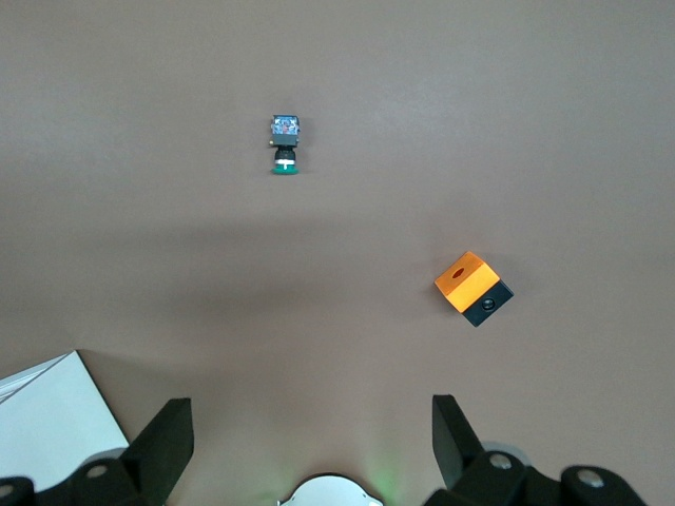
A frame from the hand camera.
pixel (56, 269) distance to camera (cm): 63.2
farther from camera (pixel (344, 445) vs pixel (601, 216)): pixel (344, 445)
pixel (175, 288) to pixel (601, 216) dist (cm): 66.0
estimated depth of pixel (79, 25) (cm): 55.2
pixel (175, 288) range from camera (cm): 63.8
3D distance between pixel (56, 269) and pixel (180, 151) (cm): 27.7
